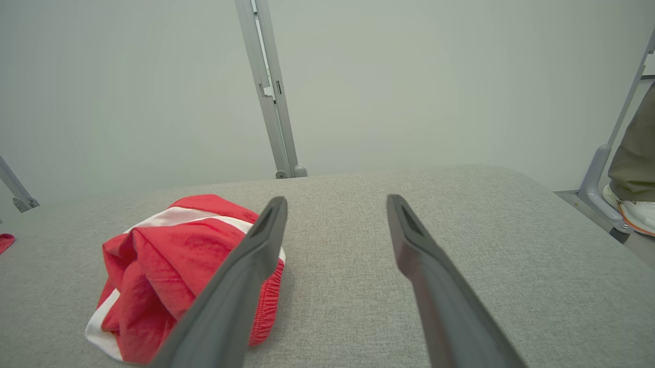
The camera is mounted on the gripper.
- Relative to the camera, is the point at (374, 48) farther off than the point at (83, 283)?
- yes
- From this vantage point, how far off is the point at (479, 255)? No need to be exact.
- 11 inches
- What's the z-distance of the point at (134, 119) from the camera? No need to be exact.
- 29 inches
